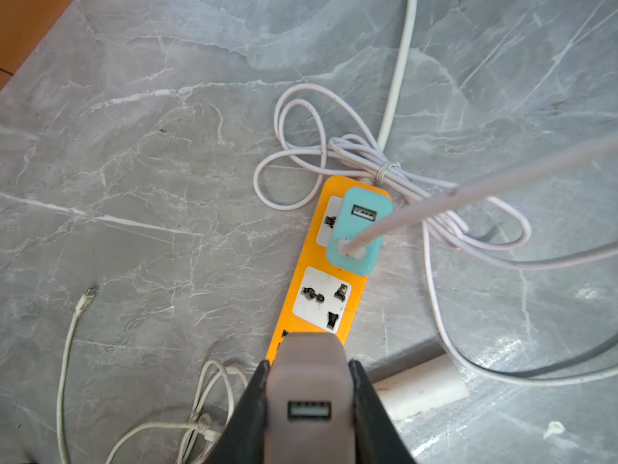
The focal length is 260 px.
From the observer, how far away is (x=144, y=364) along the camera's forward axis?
25.7cm

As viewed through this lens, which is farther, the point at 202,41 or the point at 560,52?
the point at 202,41

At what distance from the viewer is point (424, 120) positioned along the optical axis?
0.656ft

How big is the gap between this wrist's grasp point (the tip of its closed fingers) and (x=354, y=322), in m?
0.118

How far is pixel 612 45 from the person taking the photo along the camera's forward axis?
0.561 feet

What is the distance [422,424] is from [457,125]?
8.19 inches

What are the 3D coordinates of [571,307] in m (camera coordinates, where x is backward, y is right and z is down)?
(-0.172, 0.173, 0.047)

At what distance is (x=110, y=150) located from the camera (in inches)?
11.13

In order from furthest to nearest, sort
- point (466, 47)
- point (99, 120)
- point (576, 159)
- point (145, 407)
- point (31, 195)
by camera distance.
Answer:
1. point (31, 195)
2. point (99, 120)
3. point (145, 407)
4. point (466, 47)
5. point (576, 159)

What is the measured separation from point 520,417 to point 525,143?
0.175 m

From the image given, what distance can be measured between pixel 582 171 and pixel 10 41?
61.4 cm

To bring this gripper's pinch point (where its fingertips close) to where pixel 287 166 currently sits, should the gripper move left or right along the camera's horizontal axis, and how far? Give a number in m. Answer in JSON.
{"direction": "left", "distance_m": 0.020}

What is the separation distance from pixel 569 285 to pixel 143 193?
363 millimetres

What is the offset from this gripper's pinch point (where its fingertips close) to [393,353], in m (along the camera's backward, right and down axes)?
(-0.103, 0.063, 0.037)

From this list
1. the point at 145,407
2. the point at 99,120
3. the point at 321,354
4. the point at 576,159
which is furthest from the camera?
the point at 99,120

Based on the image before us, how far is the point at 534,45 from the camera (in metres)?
0.183

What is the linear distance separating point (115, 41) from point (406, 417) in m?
0.440

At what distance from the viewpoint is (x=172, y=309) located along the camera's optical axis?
252 mm

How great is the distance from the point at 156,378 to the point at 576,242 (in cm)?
35.7

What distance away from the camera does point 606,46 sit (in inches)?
6.76

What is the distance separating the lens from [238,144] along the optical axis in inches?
9.53

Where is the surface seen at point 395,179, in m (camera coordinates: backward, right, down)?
(-0.189, 0.063, -0.036)

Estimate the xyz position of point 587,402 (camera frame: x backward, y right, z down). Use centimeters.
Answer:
(-16.8, 17.8, 10.1)

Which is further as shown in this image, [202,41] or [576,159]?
[202,41]

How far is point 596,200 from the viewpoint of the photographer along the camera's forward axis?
0.558 ft

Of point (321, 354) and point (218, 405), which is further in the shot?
point (218, 405)

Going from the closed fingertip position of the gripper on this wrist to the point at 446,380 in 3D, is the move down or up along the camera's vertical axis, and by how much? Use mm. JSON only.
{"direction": "down", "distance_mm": 41}
